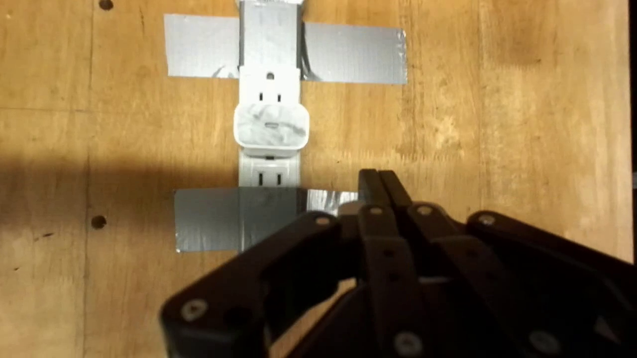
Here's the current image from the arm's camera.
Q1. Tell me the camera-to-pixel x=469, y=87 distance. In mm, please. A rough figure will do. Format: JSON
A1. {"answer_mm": 314}

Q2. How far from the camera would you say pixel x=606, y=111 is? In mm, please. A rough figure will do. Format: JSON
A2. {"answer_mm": 330}

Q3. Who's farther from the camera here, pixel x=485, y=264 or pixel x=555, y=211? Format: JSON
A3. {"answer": "pixel x=555, y=211"}

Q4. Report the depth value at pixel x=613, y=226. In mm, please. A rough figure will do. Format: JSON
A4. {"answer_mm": 322}

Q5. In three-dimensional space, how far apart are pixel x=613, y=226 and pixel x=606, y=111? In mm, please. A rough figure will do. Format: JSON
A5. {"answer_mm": 104}

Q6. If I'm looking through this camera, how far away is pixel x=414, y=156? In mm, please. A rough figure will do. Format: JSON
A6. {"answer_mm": 302}

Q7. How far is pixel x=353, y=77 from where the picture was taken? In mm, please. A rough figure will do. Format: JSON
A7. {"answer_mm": 298}

